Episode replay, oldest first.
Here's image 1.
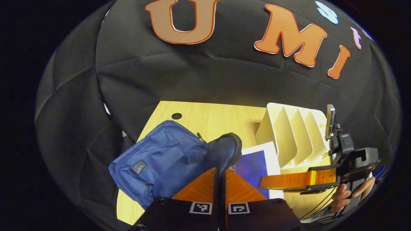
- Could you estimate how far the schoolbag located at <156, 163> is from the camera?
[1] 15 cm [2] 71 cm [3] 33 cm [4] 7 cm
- 3
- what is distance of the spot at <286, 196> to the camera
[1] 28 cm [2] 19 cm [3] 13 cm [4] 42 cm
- 1
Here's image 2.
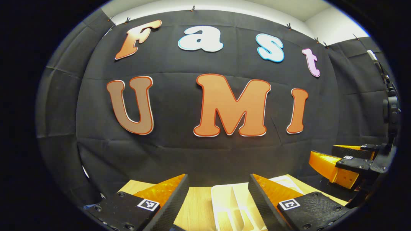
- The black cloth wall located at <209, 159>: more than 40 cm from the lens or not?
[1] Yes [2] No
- 1
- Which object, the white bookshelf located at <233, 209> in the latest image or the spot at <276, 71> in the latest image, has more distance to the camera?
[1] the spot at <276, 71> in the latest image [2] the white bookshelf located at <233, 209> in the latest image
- 1
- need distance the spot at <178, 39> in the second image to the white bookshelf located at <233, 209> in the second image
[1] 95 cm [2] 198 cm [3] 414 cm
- 1
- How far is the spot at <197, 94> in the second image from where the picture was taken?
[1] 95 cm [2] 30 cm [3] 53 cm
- 3
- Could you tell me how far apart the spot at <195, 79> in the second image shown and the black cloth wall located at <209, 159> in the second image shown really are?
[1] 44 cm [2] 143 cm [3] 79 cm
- 1
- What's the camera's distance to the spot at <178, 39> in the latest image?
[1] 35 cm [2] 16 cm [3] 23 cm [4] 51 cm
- 4
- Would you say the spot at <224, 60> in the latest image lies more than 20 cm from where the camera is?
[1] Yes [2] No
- 1
